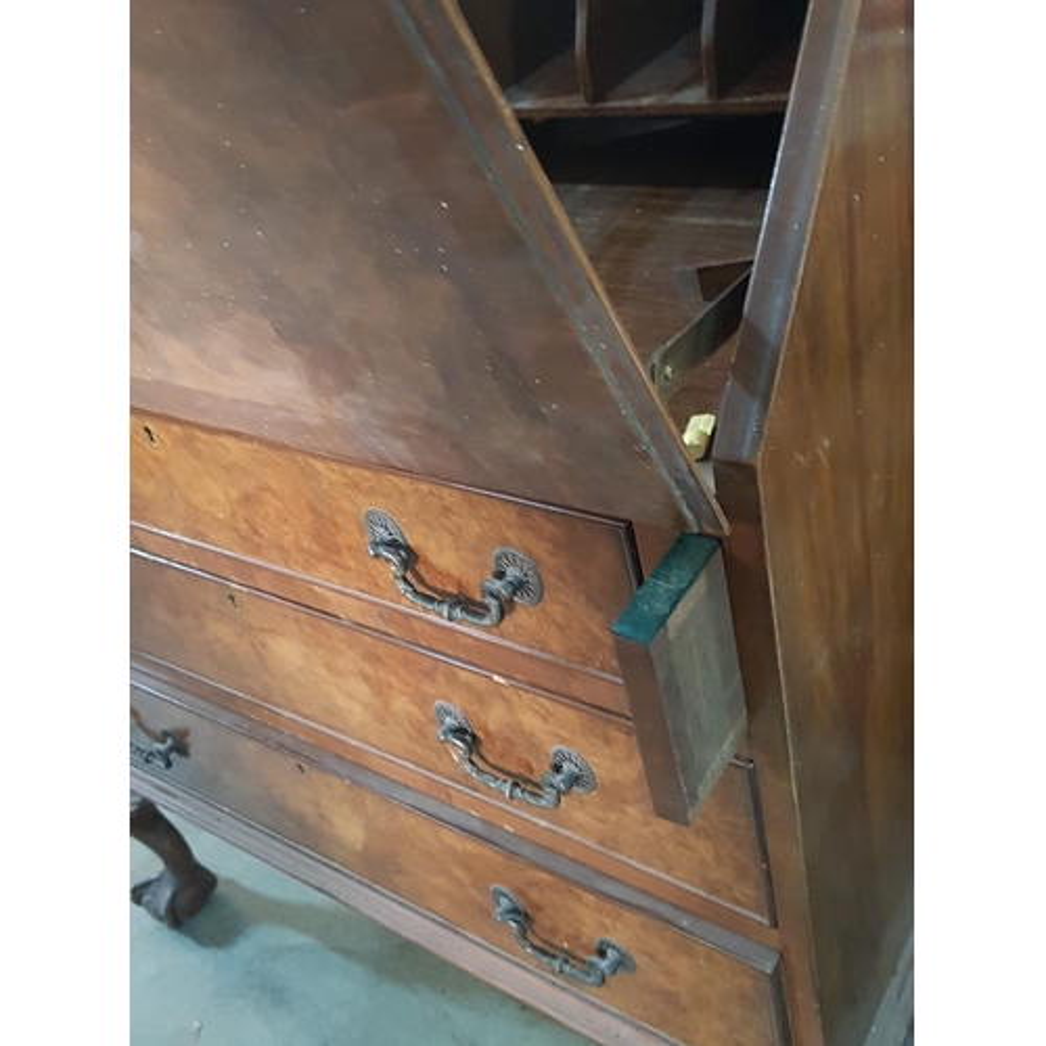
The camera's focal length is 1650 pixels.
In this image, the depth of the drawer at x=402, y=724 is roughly 114.3 cm.
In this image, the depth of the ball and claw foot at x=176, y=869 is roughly 165.7 cm.
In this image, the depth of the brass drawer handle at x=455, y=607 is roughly 97.8 cm.
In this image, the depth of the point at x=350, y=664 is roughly 113.5 cm.
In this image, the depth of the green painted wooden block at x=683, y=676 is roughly 82.5 cm.
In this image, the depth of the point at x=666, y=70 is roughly 101.0 cm.
